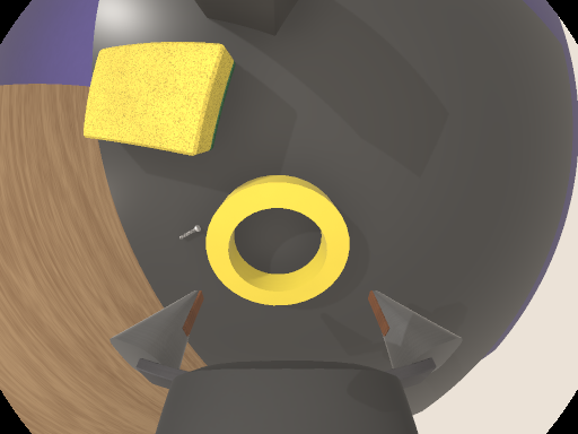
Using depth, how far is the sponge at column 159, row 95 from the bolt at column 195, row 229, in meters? 0.110
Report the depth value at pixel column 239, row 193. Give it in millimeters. 137
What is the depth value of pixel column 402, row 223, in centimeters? 17.8
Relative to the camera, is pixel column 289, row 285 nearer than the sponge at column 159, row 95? No
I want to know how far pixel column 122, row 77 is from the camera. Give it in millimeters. 86
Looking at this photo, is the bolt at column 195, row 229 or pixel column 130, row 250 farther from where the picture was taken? pixel column 130, row 250
